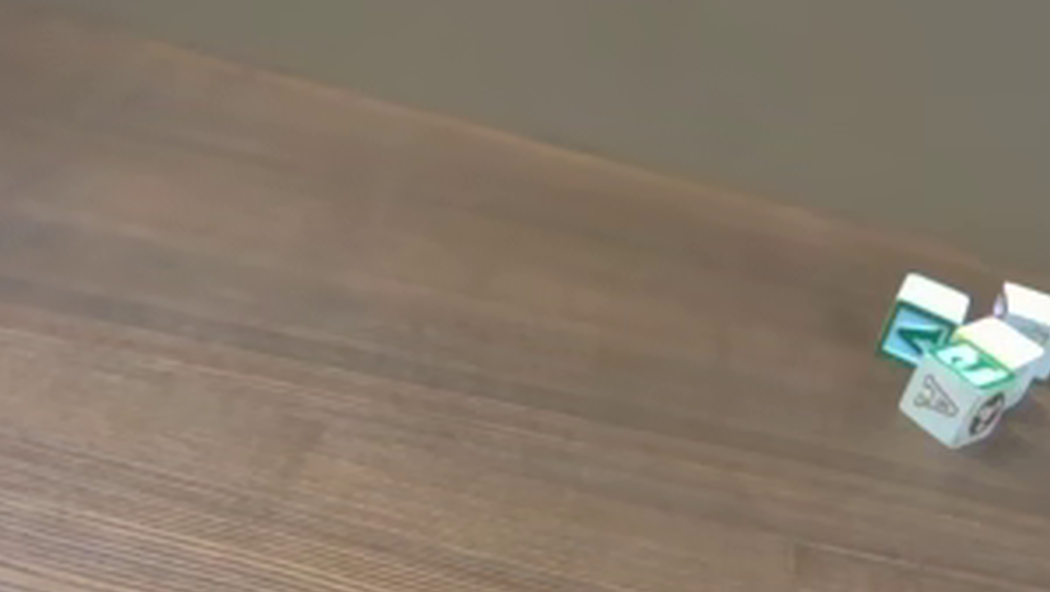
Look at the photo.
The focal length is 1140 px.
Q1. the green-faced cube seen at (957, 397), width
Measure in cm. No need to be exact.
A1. 4 cm

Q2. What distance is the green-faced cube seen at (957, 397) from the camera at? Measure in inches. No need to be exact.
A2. 18 in

